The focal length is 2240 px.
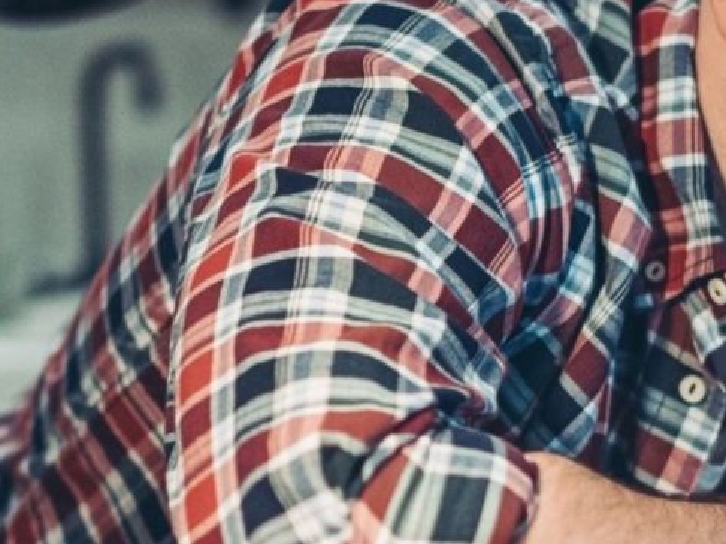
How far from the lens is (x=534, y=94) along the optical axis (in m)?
1.30

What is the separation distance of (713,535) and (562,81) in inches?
14.6

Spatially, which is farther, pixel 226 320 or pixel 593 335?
pixel 593 335

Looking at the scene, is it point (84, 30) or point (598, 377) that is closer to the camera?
point (598, 377)

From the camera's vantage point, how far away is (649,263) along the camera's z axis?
142cm

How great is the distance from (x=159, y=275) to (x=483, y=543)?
18.3 inches

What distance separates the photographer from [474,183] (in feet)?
3.93

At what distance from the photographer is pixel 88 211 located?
3793mm

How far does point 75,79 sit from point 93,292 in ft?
7.69

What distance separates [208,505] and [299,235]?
0.48 feet

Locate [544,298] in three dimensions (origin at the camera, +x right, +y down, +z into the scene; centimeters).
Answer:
(11, 2, 132)

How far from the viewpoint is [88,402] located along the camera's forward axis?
1.48 meters

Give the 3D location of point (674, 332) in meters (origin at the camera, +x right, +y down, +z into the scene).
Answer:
(0.20, 0.04, 1.42)

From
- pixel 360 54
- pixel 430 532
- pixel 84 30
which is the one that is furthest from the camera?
pixel 84 30

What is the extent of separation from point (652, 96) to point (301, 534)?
53cm

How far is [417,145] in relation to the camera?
1.19 meters

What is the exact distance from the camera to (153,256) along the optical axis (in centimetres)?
145

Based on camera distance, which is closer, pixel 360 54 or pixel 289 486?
pixel 289 486

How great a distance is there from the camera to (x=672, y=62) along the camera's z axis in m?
1.46

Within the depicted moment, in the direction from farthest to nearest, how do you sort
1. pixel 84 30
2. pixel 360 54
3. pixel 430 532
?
pixel 84 30, pixel 360 54, pixel 430 532

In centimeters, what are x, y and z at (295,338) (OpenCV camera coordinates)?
(-3, 3, 109)

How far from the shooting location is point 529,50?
1324mm

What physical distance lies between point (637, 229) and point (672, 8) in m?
0.22
